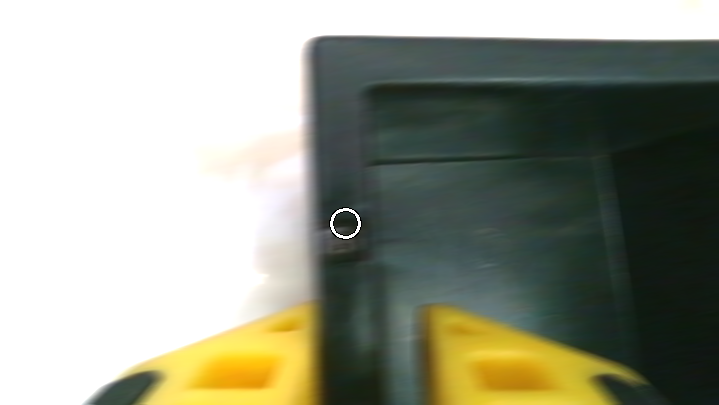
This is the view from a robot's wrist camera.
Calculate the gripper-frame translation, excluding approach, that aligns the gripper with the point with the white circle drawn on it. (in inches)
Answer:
left by 0.2 and up by 1.2
